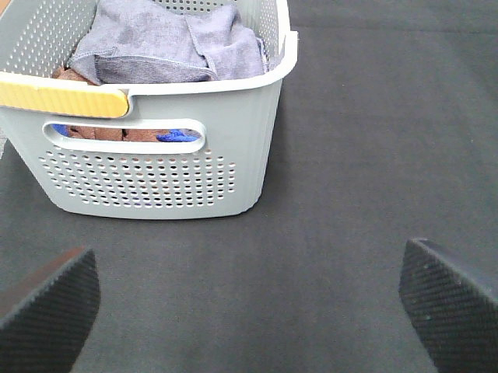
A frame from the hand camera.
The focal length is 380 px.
[request] Determine the lateral and vertical displacement of the end effector required to align it with the yellow handle grip in the tool frame.
[reply] Left 0.122 m; up 0.026 m.
[request] Under 0.1 m from my fingertips to the grey perforated basket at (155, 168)?
[reply] No.
[request] Suppose you drive the end effector forward by 0.3 m. Would you still come up short of the yellow handle grip?
[reply] No.
